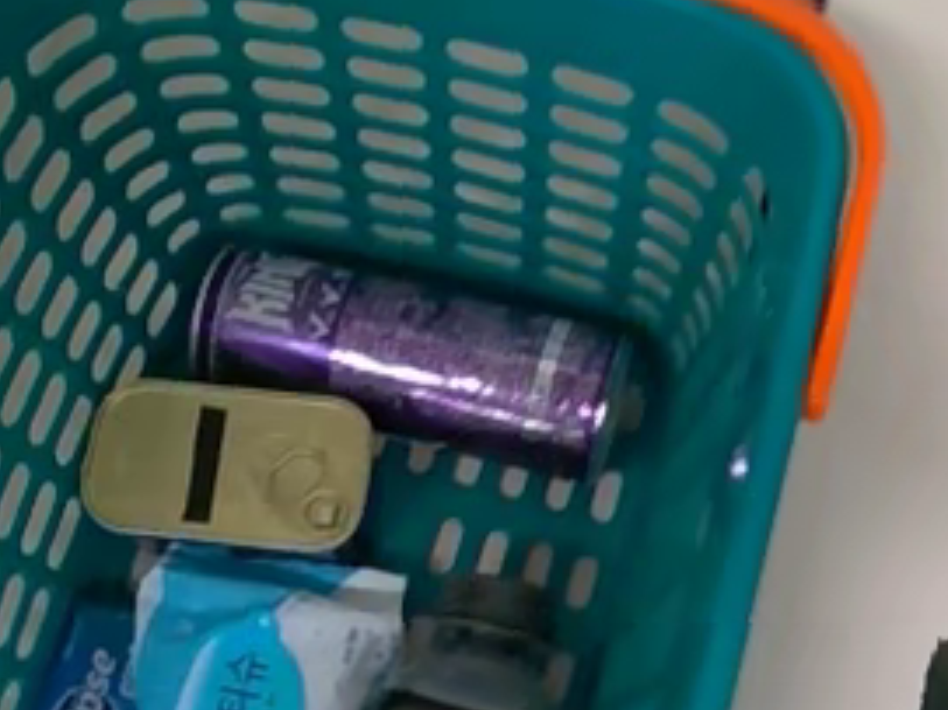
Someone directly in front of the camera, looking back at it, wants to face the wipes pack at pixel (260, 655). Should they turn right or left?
right
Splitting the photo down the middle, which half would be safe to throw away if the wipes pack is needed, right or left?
right
